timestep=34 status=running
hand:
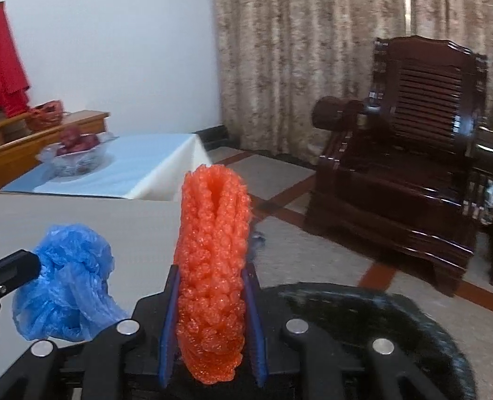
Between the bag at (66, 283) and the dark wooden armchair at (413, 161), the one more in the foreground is the bag.
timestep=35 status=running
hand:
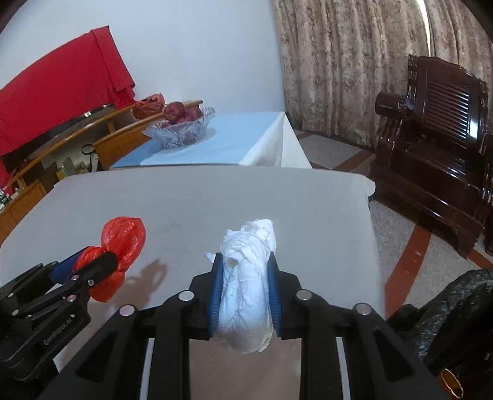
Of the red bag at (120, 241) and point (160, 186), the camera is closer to the red bag at (120, 241).
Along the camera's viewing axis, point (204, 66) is 1.6 metres out.
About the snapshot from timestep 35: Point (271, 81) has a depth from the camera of 2.1 metres.
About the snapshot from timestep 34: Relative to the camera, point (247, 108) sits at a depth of 2.4 metres.
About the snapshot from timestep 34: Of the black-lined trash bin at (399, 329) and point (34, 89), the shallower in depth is the black-lined trash bin at (399, 329).
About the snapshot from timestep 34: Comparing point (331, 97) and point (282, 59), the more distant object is point (282, 59).
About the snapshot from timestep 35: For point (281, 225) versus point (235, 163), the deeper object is point (235, 163).
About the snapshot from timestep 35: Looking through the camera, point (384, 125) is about 0.9 metres away.
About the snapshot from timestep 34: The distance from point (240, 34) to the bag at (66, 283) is 2.4 metres.
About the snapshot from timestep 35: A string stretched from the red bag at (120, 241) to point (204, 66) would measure 2.0 metres.
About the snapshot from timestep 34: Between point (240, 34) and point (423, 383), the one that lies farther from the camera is point (240, 34).
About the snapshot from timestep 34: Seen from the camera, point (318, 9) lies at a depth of 1.6 metres.
